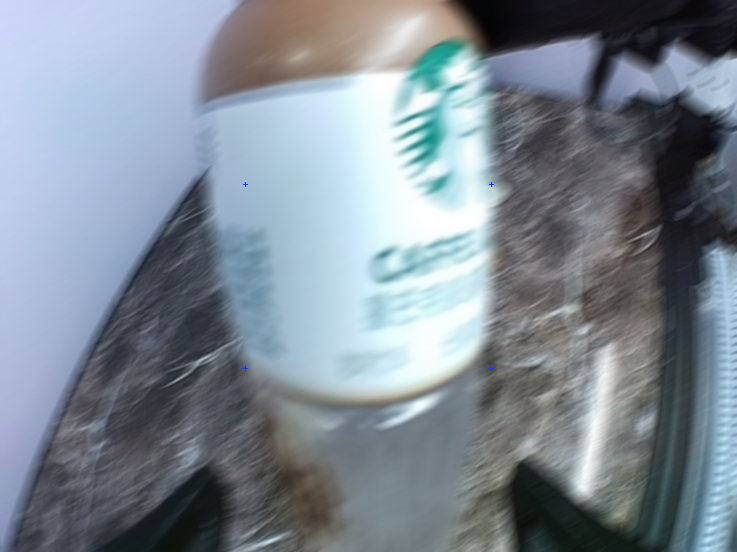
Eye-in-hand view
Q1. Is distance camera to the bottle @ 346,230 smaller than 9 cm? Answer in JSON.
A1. {"estimate": true}

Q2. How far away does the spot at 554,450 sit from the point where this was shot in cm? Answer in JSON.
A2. {"estimate_cm": 32.1}

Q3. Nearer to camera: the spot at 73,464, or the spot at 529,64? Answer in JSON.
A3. {"estimate": "spot at 73,464"}

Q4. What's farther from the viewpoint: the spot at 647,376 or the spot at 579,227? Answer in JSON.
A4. {"estimate": "spot at 579,227"}

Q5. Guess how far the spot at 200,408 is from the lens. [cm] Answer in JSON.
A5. {"estimate_cm": 41.2}

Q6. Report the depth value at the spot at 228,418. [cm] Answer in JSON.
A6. {"estimate_cm": 40.2}

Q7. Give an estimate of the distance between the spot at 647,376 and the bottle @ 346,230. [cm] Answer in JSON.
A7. {"estimate_cm": 42.6}

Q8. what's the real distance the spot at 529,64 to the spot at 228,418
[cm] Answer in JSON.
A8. {"estimate_cm": 76.5}

